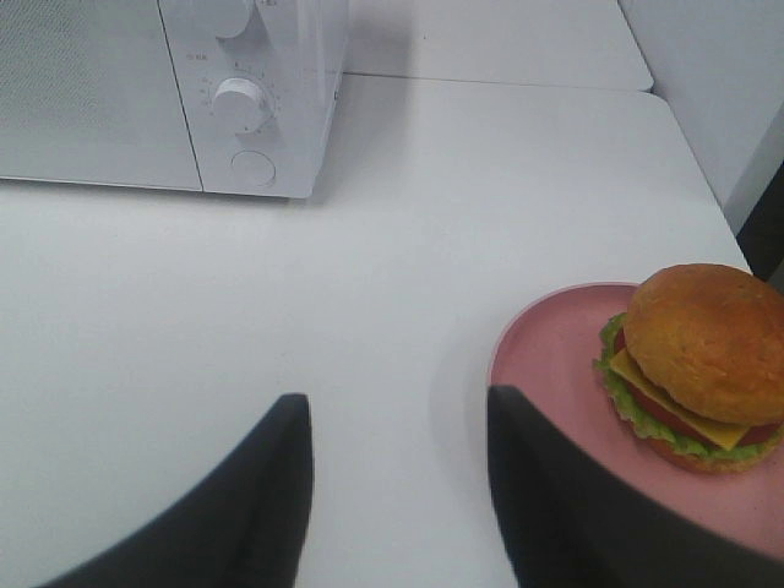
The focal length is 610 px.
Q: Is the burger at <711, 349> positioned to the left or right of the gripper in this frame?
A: right
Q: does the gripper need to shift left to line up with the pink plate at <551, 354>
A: no
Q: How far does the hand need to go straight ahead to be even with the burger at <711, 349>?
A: 19 centimetres
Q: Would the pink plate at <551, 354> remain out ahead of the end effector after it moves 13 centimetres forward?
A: yes
